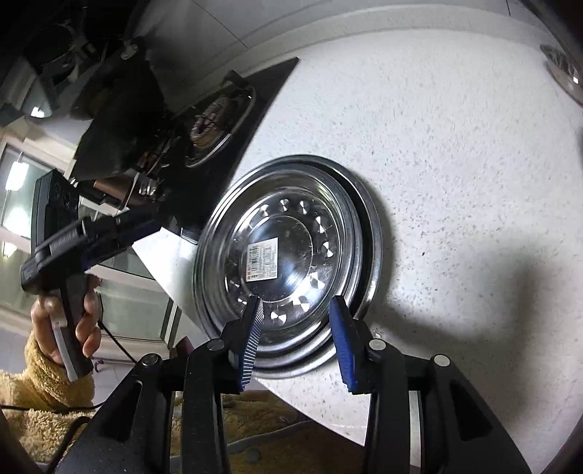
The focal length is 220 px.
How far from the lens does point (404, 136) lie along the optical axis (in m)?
0.17

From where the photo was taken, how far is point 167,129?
58.8 cm

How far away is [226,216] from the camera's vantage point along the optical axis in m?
0.25

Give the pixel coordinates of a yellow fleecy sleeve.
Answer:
(53, 384)

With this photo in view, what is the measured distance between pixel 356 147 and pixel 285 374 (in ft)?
0.70

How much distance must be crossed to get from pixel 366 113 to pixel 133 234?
0.972 feet

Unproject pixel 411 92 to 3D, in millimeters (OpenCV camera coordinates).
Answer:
(131, -169, 179)

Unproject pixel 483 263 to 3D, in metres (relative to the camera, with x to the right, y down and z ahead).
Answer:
(0.132, 0.012, 0.113)

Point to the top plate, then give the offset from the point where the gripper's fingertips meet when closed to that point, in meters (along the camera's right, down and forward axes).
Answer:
(288, 255), offset (-0.005, -0.027, 0.072)

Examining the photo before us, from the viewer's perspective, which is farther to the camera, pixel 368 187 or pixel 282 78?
pixel 282 78

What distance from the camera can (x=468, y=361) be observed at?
0.10 metres

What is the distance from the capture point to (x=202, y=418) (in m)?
0.04

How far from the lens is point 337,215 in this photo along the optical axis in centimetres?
17.8

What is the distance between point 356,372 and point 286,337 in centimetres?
10.7

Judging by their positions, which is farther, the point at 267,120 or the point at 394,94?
the point at 267,120

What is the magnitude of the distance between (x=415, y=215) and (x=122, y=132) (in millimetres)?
650

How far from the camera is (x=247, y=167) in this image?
0.29 m

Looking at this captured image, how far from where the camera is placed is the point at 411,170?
16.2 cm

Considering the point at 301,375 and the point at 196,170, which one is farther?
the point at 196,170
